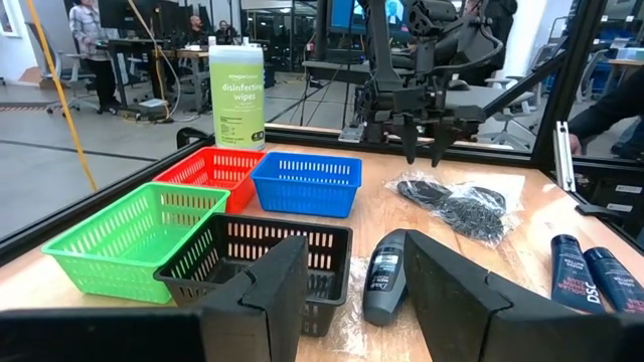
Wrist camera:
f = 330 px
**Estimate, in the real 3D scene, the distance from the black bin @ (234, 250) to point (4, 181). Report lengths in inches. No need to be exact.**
120

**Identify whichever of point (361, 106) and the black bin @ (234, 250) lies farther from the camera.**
point (361, 106)

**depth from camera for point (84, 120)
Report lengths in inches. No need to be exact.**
157

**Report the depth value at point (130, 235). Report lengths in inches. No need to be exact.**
15

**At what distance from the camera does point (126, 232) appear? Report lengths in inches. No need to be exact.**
15

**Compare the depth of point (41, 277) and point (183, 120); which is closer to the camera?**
point (41, 277)

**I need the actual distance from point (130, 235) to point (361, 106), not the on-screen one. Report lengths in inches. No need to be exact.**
21

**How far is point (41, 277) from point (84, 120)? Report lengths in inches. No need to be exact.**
182

